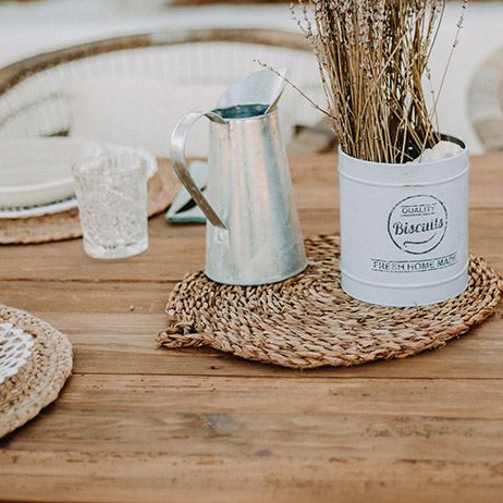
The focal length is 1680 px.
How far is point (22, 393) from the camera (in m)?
1.643
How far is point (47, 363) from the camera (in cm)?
170.0
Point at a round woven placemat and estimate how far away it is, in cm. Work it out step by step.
Location: (320, 317)
Edges: (160, 333), (493, 310)
Apparent size = sqrt((493 - 160)^2 + (333 - 310)^2) = 334 px
Physical size: about 35.1 cm
Depth = focal length * physical size / apparent size = 1680 * 35.1 / 334 = 176.6 cm
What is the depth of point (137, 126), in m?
2.796
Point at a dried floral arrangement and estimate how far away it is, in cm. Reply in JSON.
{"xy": [377, 1], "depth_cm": 169.1}
